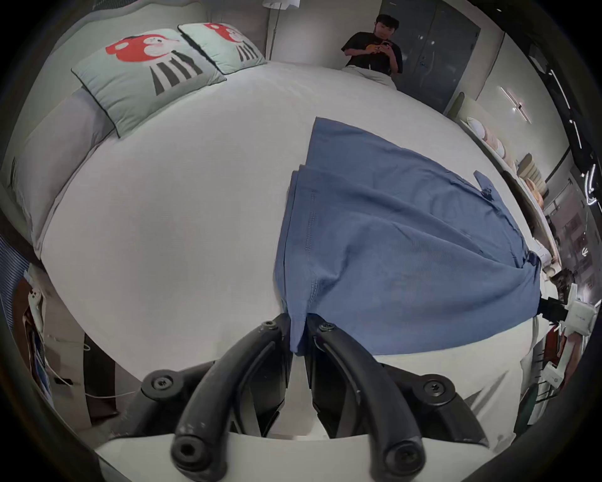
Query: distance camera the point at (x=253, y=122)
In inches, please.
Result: Around 9.8 inches
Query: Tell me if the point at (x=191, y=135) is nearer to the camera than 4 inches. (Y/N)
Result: N
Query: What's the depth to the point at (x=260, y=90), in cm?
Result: Around 34.8 centimeters
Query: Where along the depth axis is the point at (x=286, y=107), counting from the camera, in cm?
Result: Around 29.4 centimeters
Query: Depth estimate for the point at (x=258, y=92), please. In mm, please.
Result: Around 340 millimeters
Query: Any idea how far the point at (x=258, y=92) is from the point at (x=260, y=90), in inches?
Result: Around 0.7 inches
